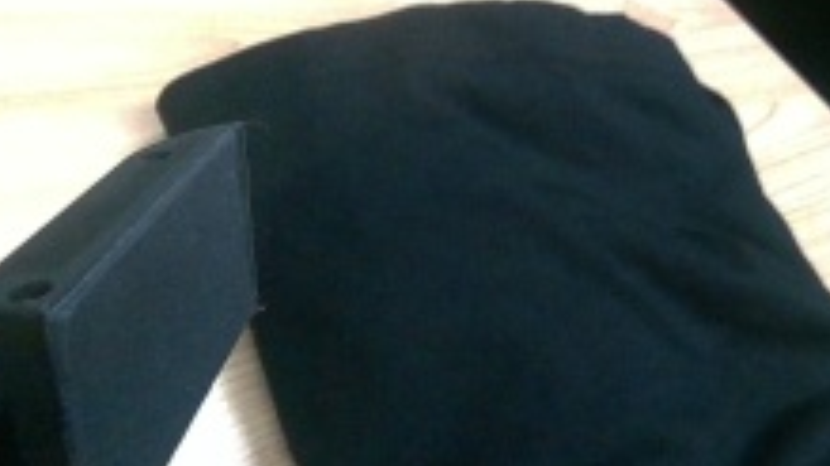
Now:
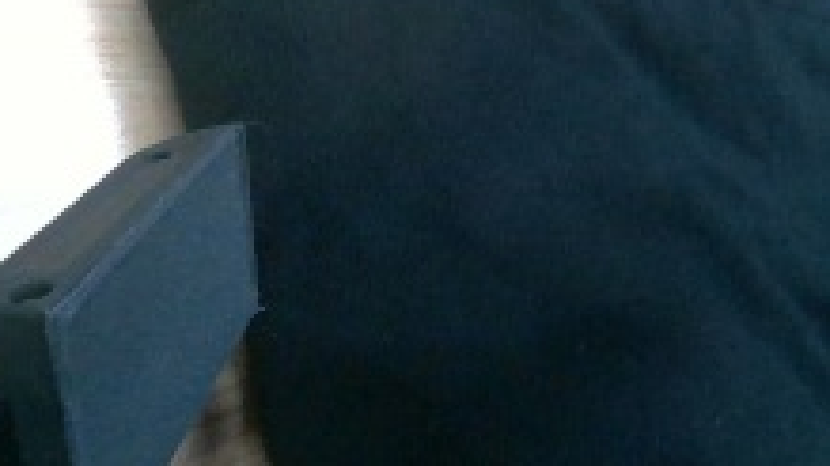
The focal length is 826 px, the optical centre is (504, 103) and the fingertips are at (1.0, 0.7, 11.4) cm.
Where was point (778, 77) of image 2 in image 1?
[606, 114]
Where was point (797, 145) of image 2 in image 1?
[634, 158]
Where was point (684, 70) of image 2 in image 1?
[521, 121]
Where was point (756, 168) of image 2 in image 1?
[596, 177]
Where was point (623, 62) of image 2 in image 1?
[467, 122]
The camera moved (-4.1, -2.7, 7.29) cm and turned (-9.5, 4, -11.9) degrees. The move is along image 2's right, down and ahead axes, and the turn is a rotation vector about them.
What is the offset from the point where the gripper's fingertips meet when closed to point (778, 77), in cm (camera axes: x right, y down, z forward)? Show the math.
In image 1: (606, 114)
Lens distortion: small
With the camera's turn undone = (606, 114) rotated by (9.5, -4, 11.9) degrees = (559, -8)
Shift in x = 559 - 778 = -219 px
Pixels from centre = 559 - 504 = 55 px
Depth = (focal length * move right - pixels from centre * move ahead) / shift = (826 * (-4.1) - 55 * 7.29) / (-219) = (-3386.6 - 400.95) / (-219) = -3787.55 / (-219) = 17.3 cm
Right of the camera = (x - centre x) * depth / focal length = (778 - 504) * 17.3 / 826 = 5.7 cm
Down from the camera = (y - centre y) * depth / focal length = (77 - 103) * 17.3 / 826 = -0.5 cm
Offset = (right, down, depth) - fingertips = (5.7, -0.5, 17.3) - (1.0, 0.7, 11.4) = (4.7, -1.2, 5.9) cm
Between the fingers? no
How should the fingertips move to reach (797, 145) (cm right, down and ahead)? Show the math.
In image 1: (634, 158)
Lens distortion: small
With the camera's turn undone = (634, 158) rotated by (9.5, -4, 11.9) degrees = (576, 41)
Shift in x = 576 - 797 = -221 px
Pixels from centre = 576 - 504 = 72 px
Depth = (focal length * move right - pixels from centre * move ahead) / shift = (826 * (-4.1) - 72 * 7.29) / (-221) = (-3386.6 - 524.88) / (-221) = -3911.48 / (-221) = 17.7 cm
Right of the camera = (x - centre x) * depth / focal length = (797 - 504) * 17.7 / 826 = 6.3 cm
Down from the camera = (y - centre y) * depth / focal length = (145 - 103) * 17.7 / 826 = 0.9 cm
Offset = (right, down, depth) - fingertips = (6.3, 0.9, 17.7) - (1.0, 0.7, 11.4) = (5.3, 0.2, 6.3) cm
Between the fingers? no
